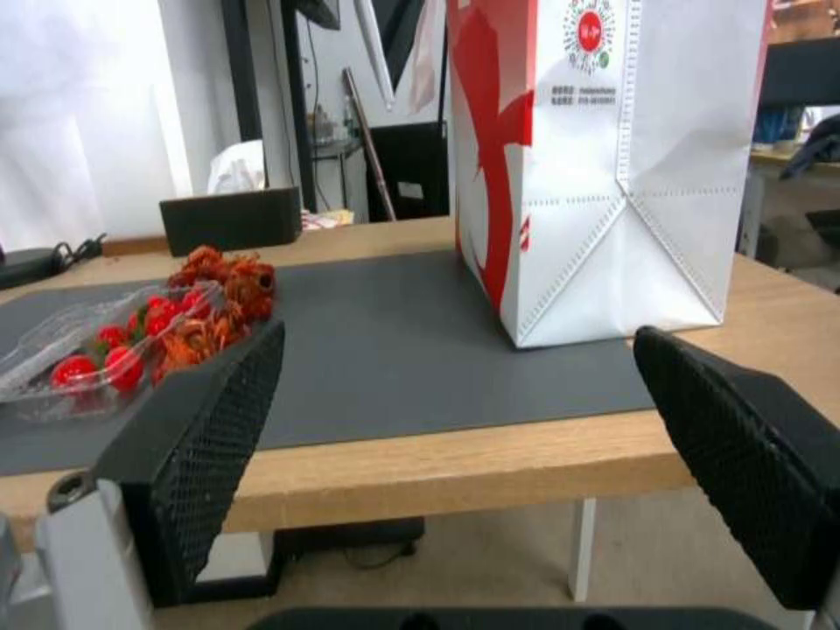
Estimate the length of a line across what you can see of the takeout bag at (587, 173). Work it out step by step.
Actual size ~ 26.4 cm
Edge pixels: (456, 173), (745, 173)
Apparent size = 745 - 456 = 289 px
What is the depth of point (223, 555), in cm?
116.8
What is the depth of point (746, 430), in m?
0.081
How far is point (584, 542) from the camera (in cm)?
109.9
